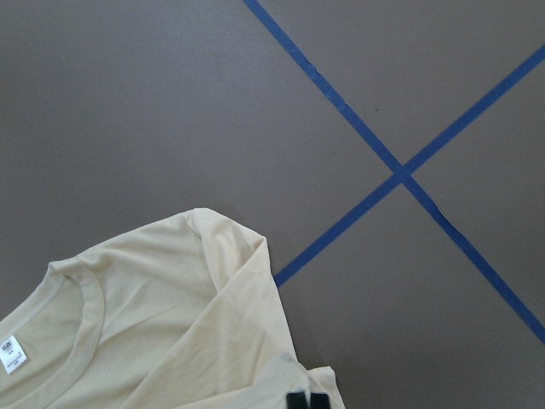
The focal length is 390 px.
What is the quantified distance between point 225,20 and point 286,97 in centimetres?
9.2

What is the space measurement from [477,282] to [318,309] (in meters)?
0.136

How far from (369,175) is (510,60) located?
162 mm

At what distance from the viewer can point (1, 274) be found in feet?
1.143

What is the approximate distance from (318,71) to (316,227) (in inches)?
5.50

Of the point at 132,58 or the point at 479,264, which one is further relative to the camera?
the point at 132,58

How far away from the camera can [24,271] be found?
348 mm

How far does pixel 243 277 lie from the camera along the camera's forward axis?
326 mm

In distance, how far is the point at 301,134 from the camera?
1.146 feet

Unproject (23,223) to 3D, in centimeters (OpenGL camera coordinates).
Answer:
(-22.4, -1.8, -35.2)

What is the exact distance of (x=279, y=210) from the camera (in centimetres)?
34.5

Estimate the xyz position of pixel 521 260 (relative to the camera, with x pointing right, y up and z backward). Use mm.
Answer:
(209, -48, -332)

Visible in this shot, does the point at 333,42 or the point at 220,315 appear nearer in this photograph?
the point at 220,315

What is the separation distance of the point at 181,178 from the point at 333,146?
0.137m

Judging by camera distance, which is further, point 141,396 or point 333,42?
point 333,42

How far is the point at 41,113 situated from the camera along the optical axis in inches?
14.20

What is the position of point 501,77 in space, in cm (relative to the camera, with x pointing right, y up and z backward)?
(20.1, 11.0, -34.6)

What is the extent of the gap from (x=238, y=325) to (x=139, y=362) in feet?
0.300

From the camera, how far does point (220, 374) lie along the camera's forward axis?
327 millimetres

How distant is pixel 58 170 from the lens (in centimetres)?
35.5

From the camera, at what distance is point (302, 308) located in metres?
0.338
